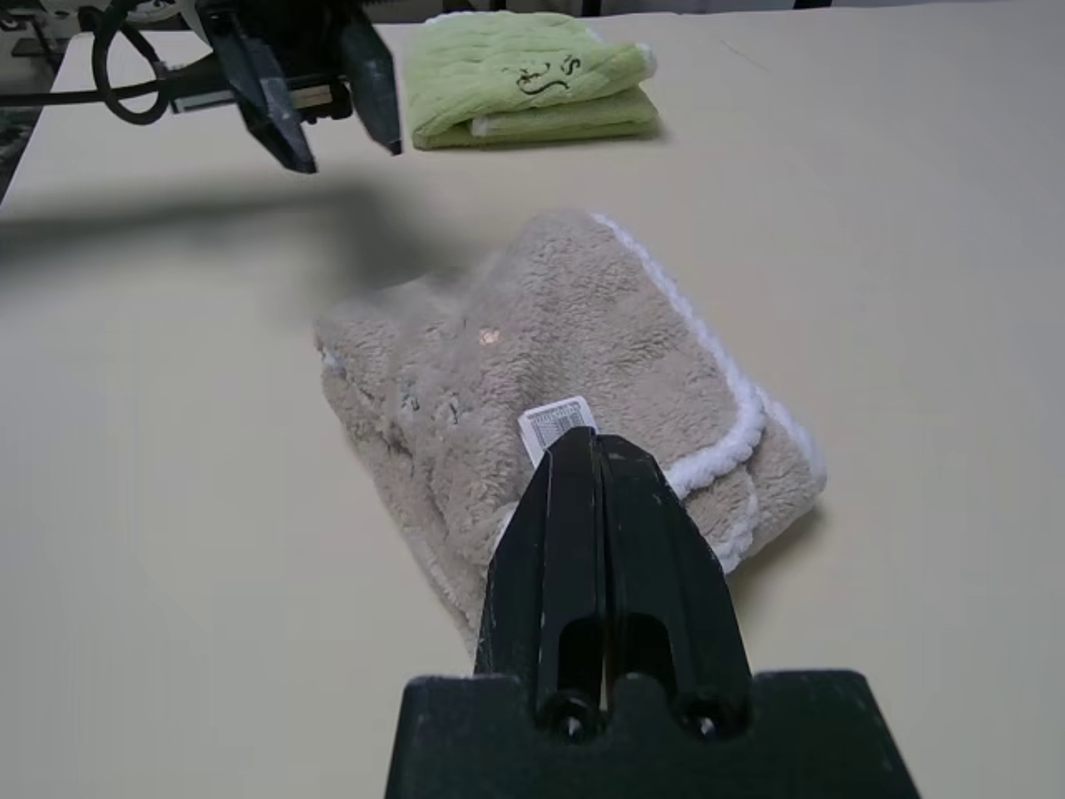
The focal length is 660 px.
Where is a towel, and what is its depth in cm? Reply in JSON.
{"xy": [493, 79], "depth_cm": 45.1}
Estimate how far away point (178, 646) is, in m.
0.189
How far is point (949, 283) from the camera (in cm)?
36.9
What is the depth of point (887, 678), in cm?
19.8
